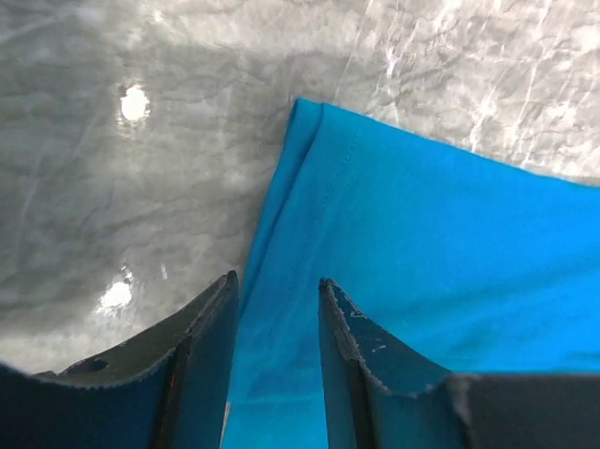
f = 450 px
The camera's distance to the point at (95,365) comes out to three inches.
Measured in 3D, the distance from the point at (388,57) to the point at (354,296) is four inches.
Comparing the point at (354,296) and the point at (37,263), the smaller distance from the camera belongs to the point at (37,263).
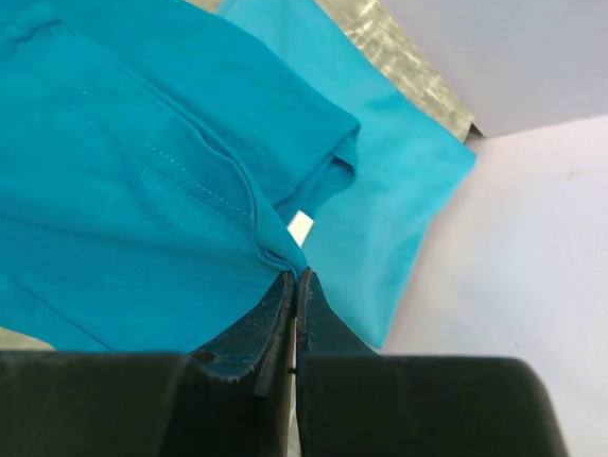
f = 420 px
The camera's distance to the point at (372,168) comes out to thirteen inches.
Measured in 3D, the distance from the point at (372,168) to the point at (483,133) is eight inches.
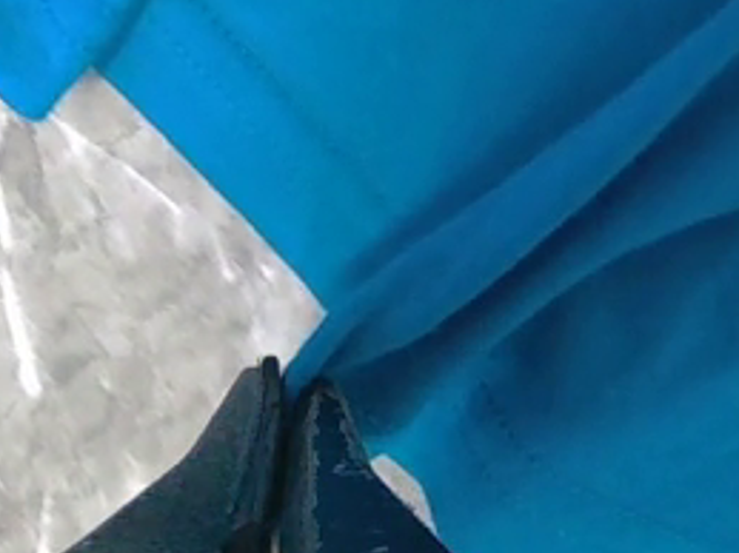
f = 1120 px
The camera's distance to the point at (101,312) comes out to seven inches.
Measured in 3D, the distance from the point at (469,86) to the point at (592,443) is two inches.
